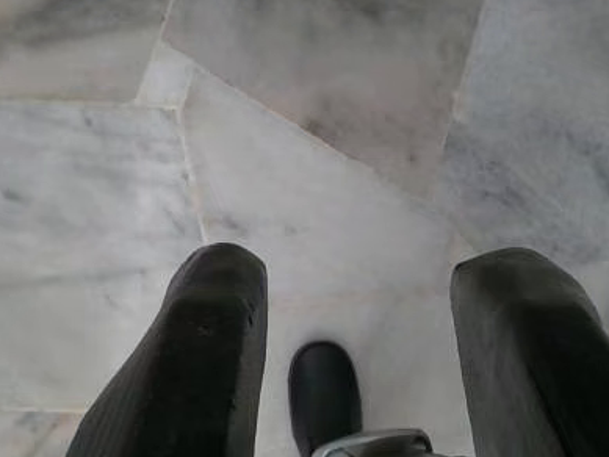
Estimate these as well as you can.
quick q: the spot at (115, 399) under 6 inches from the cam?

Yes

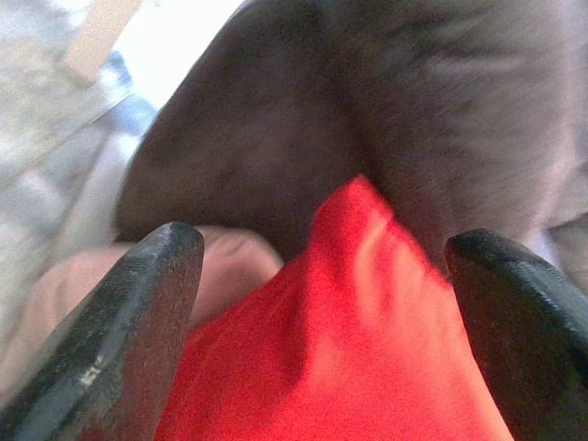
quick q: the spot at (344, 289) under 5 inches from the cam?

No

